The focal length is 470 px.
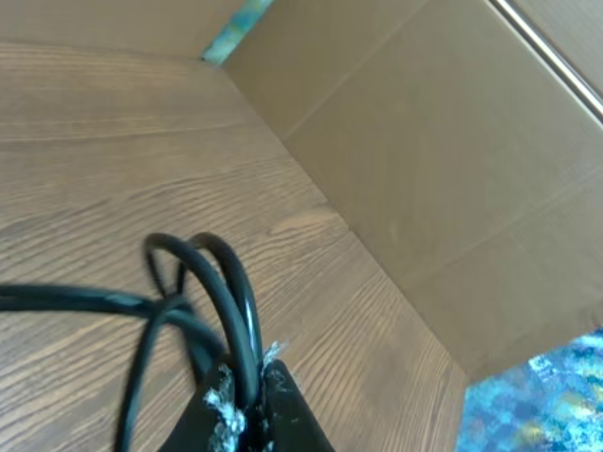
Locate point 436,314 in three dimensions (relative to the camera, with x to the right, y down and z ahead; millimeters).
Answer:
(249, 164, 902)

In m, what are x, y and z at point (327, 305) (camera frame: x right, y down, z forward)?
(0.036, 0.118, 0.707)

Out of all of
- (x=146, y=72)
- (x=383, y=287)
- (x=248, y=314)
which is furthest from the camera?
(x=383, y=287)

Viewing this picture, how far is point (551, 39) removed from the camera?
0.727 metres

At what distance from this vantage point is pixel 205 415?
67 millimetres

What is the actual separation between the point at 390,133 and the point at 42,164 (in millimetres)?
591

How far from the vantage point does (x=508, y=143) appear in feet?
2.574

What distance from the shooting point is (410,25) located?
31.55 inches

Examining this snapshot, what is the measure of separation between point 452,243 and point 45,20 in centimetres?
72.7

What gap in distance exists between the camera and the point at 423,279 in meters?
0.897

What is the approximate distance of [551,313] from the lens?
2.702ft

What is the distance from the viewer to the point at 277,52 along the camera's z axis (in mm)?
915

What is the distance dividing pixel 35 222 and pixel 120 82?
1.035 feet

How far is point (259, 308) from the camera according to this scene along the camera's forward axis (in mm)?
593

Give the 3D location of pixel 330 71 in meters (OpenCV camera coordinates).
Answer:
(0.052, -0.290, 0.878)

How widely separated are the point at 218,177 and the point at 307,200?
0.713 feet

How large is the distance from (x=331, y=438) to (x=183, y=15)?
0.675 metres

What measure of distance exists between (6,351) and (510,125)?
755 millimetres

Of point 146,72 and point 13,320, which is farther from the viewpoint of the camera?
point 146,72

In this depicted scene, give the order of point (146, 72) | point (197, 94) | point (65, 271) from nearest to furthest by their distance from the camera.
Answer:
1. point (65, 271)
2. point (146, 72)
3. point (197, 94)

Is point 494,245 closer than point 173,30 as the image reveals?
No

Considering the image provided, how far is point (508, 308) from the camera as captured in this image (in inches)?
33.42
